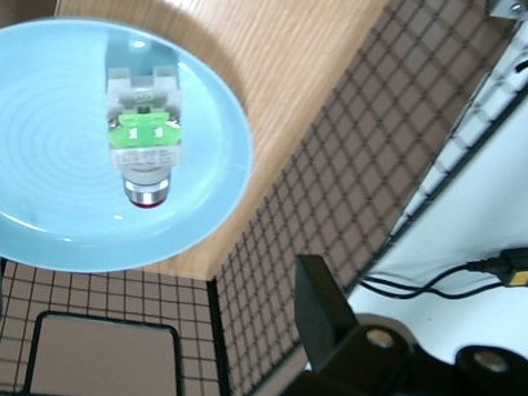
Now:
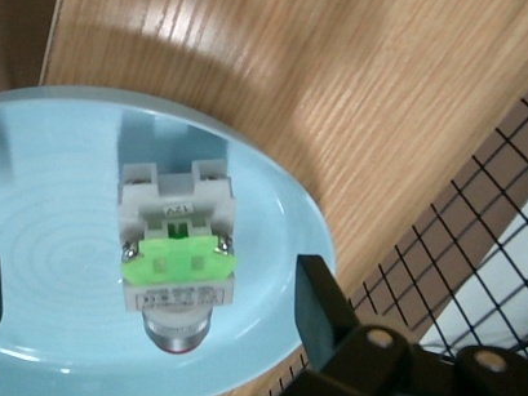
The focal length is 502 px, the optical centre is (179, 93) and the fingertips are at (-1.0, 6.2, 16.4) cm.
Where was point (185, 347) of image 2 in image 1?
[153, 201]
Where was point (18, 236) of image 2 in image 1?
[37, 128]
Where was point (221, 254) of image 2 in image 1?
[172, 126]
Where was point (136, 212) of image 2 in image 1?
[117, 98]
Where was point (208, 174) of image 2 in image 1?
[163, 74]
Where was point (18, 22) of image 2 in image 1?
out of view
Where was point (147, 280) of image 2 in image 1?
[125, 144]
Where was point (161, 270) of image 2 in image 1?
[133, 137]
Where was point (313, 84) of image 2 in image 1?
[231, 18]
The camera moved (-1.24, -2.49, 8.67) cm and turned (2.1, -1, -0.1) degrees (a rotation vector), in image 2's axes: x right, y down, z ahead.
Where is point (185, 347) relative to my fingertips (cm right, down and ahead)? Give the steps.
Match in image 1: (153, 201)
Lens distortion: small
With the camera's turn undone = (153, 201) rotated by (-2.1, 1, 0.1) degrees = (161, 220)
Shift in y = 220 - 347 = -127 px
Pixels from centre = 220 - 93 = 127 px
Depth = (focal length · move down - pixels from centre · move ahead) / shift = (502 · (-2.49) - 127 · 8.67) / (-127) = (-1249.98 - 1101.09) / (-127) = -2351.07 / (-127) = 18.5 cm
Right of the camera = (x - centre x) · depth / focal length = (185 - 179) · 18.5 / 502 = 0.2 cm
Down from the camera = (y - centre y) · depth / focal length = (347 - 93) · 18.5 / 502 = 9.4 cm
Offset = (right, down, depth) - fingertips = (0.2, 9.4, 18.5) - (-1.0, 6.2, 16.4) = (1.2, 3.2, 2.1) cm
Between the fingers? no
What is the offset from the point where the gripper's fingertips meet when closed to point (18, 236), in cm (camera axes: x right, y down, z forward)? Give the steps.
Match in image 1: (37, 128)
Lens distortion: small
With the camera's turn undone = (37, 128) rotated by (-2.1, 1, 0.1) degrees = (46, 146)
Shift in y = 146 - 236 = -90 px
Pixels from centre = 146 - 93 = 53 px
Depth = (focal length · move down - pixels from centre · move ahead) / shift = (502 · (-2.49) - 53 · 8.67) / (-90) = (-1249.98 - 459.51) / (-90) = -1709.49 / (-90) = 19.0 cm
Right of the camera = (x - centre x) · depth / focal length = (18 - 179) · 19.0 / 502 = -6.1 cm
Down from the camera = (y - centre y) · depth / focal length = (236 - 93) · 19.0 / 502 = 5.4 cm
Offset = (right, down, depth) - fingertips = (-6.1, 5.4, 19.0) - (-1.0, 6.2, 16.4) = (-5.1, -0.8, 2.6) cm
Between the fingers? no
